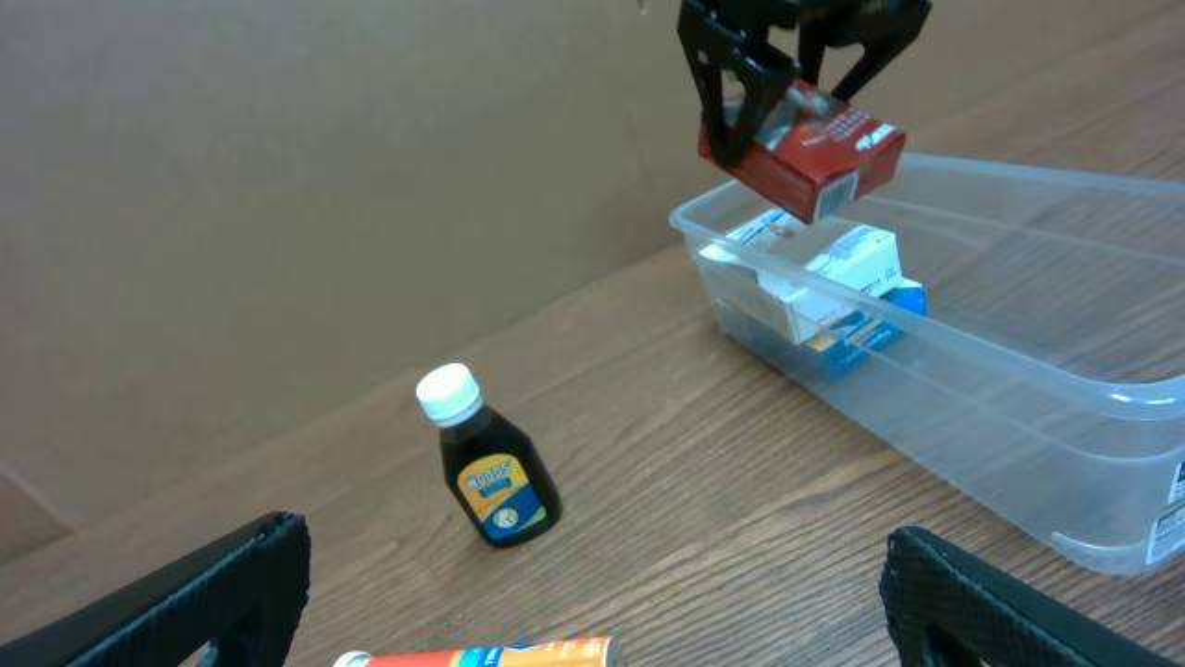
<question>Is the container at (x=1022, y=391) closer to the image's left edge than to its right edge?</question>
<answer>no</answer>
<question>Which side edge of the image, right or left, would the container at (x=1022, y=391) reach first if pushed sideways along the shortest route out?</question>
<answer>right</answer>
